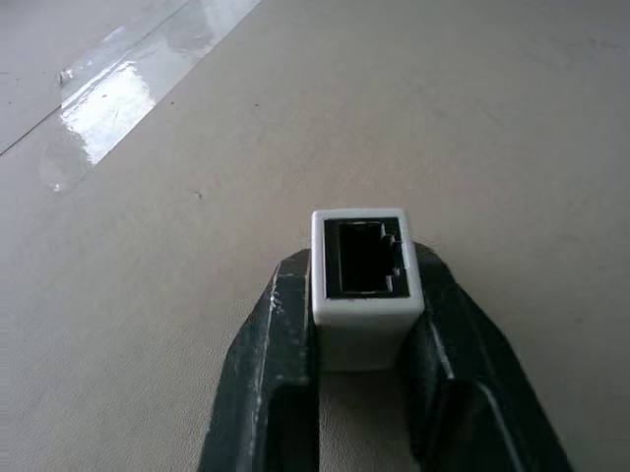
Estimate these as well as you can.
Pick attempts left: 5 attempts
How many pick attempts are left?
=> 5 attempts
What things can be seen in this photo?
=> A small white connector block with a socket, two dark gripper fingers, and a strip of clear tape on a grey-beige surface.
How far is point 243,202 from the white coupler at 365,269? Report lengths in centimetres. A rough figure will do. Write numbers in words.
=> Five centimetres
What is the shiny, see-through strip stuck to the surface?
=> Clear tape
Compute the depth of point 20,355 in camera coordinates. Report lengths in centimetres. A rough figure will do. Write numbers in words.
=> Ten centimetres
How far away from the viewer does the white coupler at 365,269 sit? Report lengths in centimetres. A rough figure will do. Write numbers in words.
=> Eight centimetres
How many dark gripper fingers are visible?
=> There are two dark gripper fingers.
